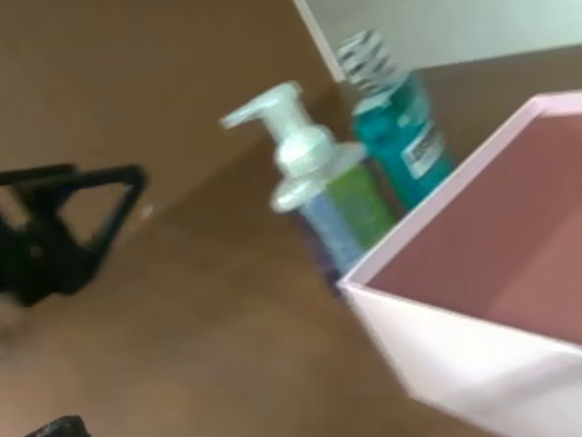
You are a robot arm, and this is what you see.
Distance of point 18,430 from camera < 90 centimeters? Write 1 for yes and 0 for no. 1
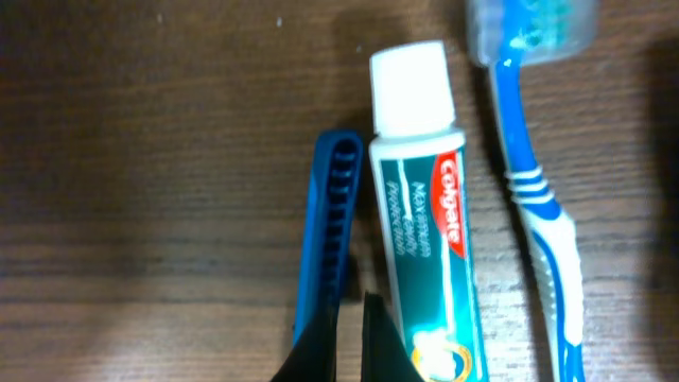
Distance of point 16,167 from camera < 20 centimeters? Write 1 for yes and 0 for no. 1
